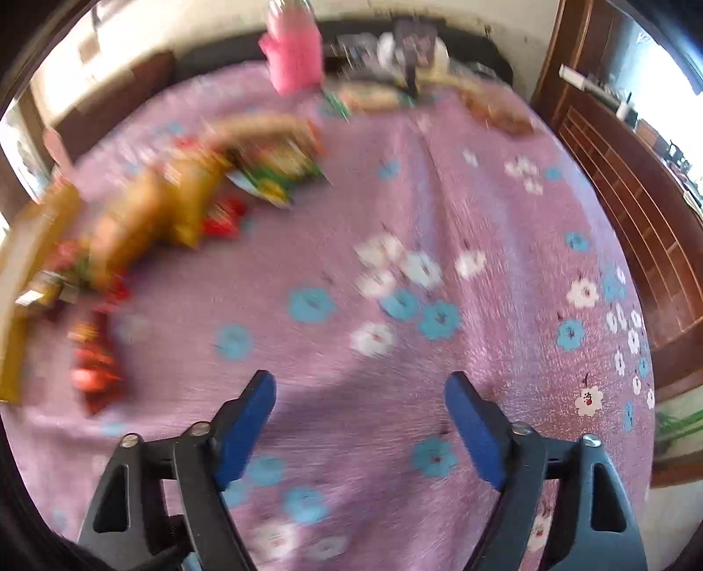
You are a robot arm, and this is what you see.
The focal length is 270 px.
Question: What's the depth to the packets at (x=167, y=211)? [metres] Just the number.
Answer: 0.139

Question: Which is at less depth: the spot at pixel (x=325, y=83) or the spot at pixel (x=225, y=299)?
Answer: spot at pixel (x=225, y=299)

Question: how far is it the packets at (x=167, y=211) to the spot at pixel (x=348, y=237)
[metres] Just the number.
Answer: 0.126

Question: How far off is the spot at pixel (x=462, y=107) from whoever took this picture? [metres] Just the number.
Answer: 0.283

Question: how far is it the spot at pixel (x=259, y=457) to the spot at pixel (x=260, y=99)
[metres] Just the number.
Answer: 0.428

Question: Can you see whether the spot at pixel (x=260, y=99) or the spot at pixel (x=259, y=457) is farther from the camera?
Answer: spot at pixel (x=260, y=99)

